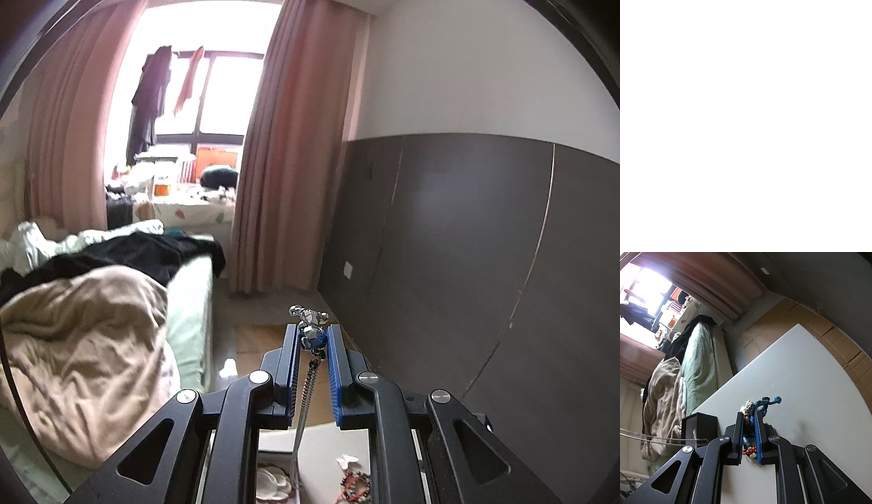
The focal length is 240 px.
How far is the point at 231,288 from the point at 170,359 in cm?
113.9

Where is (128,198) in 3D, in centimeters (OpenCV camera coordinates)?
(-133.6, -51.8, 131.0)

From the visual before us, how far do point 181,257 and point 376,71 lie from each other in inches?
62.85

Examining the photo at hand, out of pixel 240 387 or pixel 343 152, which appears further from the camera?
pixel 343 152

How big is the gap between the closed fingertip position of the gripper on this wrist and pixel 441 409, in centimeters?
8.5

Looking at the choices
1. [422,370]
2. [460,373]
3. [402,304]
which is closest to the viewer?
[460,373]

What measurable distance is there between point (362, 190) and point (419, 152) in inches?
18.93

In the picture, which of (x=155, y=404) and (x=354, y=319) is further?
(x=354, y=319)

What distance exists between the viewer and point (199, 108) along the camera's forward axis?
6.023 ft

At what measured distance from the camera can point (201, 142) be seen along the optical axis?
200.1 centimetres

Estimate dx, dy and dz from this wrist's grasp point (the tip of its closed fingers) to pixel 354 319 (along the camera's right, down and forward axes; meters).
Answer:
(0.252, 0.263, 1.244)

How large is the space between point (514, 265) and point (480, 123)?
0.502 meters

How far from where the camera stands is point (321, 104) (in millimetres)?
1319

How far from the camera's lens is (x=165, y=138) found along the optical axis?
1842 mm

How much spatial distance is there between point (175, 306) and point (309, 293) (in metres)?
1.212

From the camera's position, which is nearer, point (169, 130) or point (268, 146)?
point (268, 146)

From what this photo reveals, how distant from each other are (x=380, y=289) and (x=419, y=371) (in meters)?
0.452

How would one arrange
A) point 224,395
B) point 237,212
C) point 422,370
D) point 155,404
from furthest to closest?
point 237,212 → point 422,370 → point 155,404 → point 224,395

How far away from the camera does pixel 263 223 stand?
58.88 inches

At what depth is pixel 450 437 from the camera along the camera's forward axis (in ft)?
0.146

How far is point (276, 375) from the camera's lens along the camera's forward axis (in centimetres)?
7.9

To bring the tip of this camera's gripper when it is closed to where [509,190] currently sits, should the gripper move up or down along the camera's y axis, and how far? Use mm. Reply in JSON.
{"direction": "up", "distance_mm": 275}

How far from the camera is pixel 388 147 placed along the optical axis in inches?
42.37

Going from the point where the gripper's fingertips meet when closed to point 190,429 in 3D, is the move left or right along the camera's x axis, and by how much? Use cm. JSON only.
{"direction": "left", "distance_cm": 3.4}

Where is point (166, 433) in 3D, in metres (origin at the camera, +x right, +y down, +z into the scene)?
(-0.043, 0.048, 0.048)

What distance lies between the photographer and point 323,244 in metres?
1.738

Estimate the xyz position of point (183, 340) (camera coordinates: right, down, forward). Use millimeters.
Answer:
(-374, 203, 597)
